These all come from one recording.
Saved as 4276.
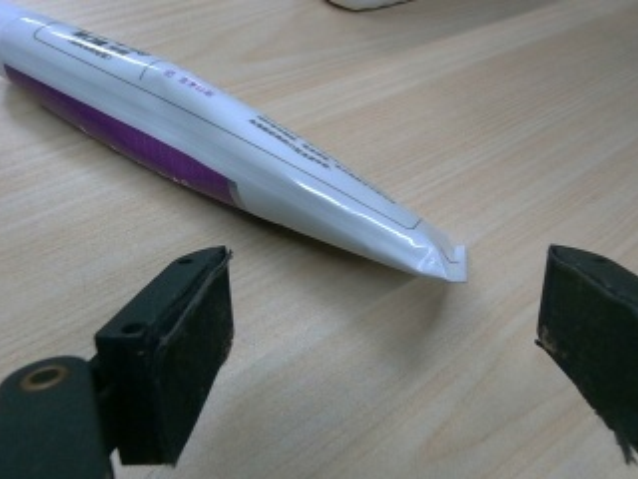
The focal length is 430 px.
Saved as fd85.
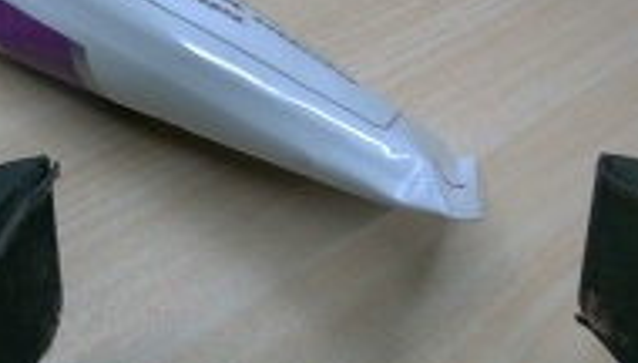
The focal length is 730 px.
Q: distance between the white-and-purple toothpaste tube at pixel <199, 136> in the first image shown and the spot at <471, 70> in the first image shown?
148 mm

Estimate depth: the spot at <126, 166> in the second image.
143 mm

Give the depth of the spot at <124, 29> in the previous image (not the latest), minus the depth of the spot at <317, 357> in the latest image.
84 mm

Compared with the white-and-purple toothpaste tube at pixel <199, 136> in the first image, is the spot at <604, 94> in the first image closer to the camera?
no

